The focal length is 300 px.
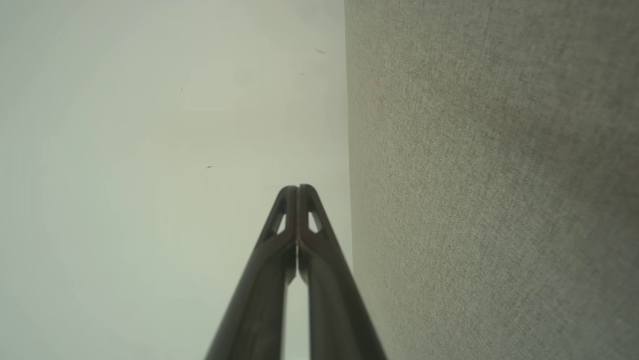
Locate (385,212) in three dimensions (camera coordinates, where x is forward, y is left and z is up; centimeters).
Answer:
(27.8, -5.9, -2.9)

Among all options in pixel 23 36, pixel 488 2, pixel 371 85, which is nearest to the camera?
pixel 488 2

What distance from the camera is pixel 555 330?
12.0cm

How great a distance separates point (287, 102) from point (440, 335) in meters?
0.397

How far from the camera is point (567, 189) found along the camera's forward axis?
10.4cm

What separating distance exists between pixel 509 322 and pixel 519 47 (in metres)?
0.119

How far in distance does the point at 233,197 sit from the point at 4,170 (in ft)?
1.194

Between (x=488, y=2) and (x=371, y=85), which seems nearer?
(x=488, y=2)

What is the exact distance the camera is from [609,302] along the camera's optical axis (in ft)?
0.322

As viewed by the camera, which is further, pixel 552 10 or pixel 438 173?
pixel 438 173

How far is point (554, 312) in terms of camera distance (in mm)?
119

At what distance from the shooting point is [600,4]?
3.22 inches

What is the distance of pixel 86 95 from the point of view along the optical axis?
429mm

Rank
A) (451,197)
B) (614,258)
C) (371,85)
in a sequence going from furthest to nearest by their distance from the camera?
(371,85), (451,197), (614,258)

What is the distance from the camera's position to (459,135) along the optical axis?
15.2 cm

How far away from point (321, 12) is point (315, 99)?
0.134m

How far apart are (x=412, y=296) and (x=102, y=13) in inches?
19.61

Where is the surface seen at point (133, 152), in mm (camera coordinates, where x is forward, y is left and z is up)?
(495, 314, 47)

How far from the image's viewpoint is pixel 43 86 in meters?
0.404

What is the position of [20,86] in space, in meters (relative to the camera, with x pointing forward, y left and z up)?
(0.395, 0.427, 0.132)

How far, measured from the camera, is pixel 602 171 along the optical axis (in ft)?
0.302

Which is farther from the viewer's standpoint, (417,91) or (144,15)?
(144,15)

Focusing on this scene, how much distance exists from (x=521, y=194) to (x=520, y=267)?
32 millimetres
